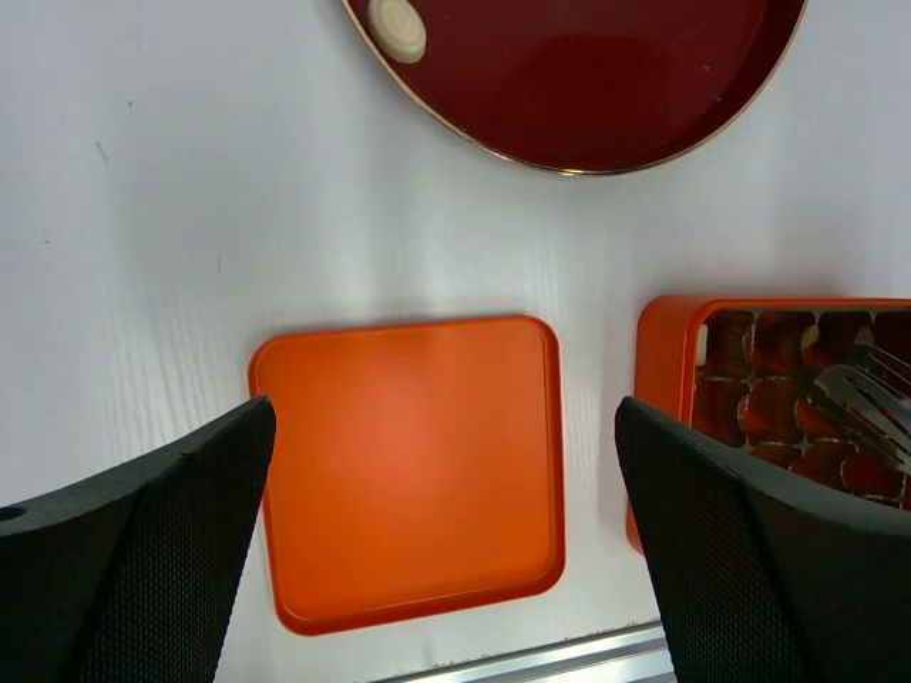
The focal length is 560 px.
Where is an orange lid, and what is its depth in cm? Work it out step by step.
Pixel: (413, 504)
Edges: (400, 327), (429, 614)
Size in pixels = √((429 − 400)² + (614 − 327)²) = 288 px
Actual size ≈ 18.6 cm
Depth = focal length × actual size / size in pixels = 560 × 18.6 / 288 = 36.2 cm
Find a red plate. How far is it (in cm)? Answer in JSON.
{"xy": [567, 86], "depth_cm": 33.5}
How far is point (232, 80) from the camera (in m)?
0.297
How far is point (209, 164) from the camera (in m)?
0.300
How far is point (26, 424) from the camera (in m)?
0.296
